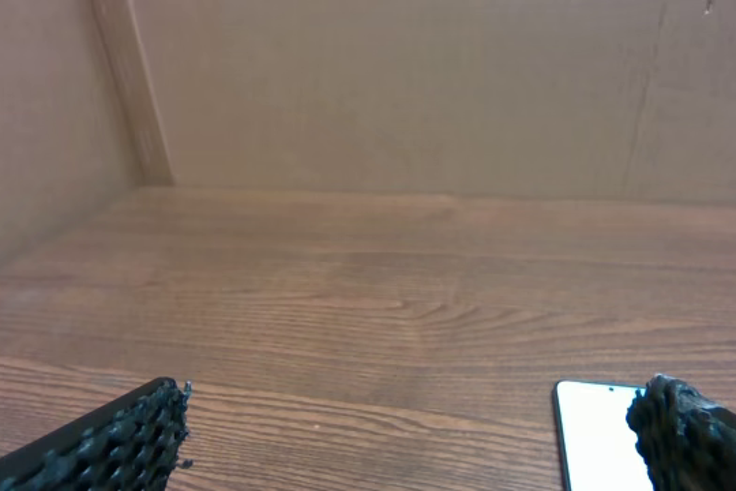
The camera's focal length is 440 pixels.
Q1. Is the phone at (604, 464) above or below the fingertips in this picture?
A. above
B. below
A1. B

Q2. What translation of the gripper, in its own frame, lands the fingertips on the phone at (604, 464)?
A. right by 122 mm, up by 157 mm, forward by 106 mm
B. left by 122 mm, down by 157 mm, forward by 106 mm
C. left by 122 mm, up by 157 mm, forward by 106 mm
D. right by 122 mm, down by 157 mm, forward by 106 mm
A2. D

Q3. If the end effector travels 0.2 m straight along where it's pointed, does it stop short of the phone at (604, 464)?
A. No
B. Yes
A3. A

